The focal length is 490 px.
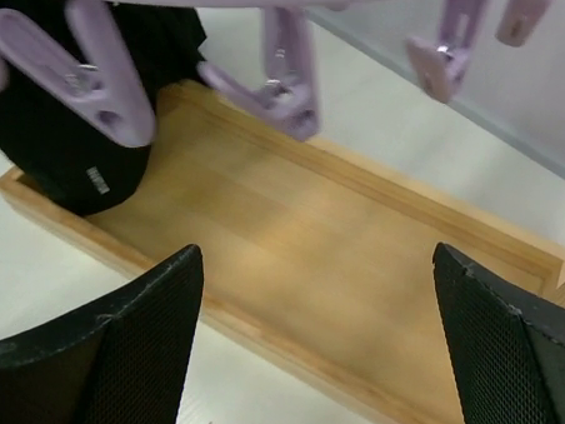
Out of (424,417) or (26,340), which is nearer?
(26,340)

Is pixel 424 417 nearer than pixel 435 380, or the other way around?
pixel 424 417

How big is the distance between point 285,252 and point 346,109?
0.786 feet

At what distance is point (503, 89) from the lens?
0.62 m

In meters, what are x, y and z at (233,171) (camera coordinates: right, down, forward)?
(-0.058, -0.049, 0.595)

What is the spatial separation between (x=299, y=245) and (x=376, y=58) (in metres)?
0.35

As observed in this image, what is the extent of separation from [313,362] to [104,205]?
0.931 ft

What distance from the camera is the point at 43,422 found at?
0.226 ft

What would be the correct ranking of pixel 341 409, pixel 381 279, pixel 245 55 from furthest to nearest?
pixel 245 55, pixel 381 279, pixel 341 409

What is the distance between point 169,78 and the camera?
58.1 centimetres

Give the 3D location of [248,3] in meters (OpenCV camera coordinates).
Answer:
(-0.009, -0.054, 0.126)

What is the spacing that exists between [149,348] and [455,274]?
0.250 feet

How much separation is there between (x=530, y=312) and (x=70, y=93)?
147 mm

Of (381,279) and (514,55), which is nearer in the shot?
(381,279)

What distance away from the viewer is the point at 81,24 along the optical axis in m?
0.14

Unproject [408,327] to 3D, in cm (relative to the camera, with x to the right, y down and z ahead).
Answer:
(12.7, 11.6, 48.7)

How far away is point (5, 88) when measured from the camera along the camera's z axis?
34.6 centimetres

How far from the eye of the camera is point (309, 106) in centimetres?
16.9

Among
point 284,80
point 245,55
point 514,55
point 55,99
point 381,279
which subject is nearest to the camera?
point 284,80

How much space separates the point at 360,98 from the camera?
2.220 feet

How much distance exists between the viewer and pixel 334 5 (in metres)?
0.13

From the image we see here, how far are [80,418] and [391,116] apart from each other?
0.63 metres

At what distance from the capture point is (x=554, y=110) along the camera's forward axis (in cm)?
58.5
